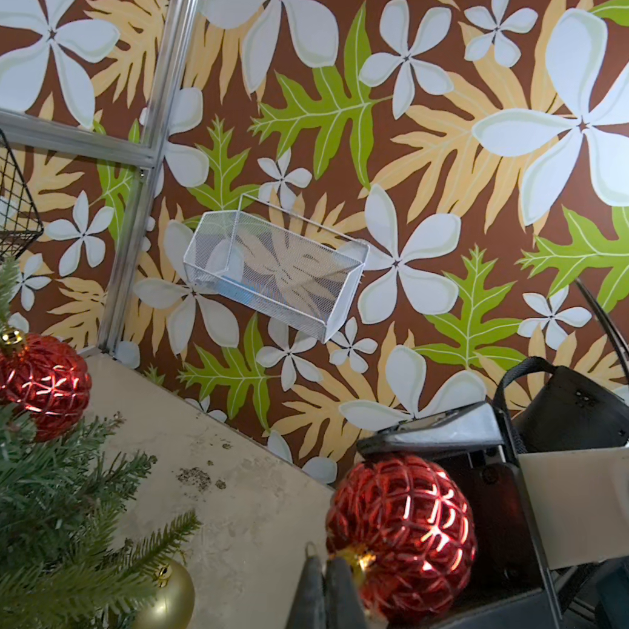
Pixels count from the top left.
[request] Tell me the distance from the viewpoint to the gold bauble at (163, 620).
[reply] 27.6 centimetres.
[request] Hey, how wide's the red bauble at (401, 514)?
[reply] 4.2 centimetres.
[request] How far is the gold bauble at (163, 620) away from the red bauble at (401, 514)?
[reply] 23.0 centimetres.
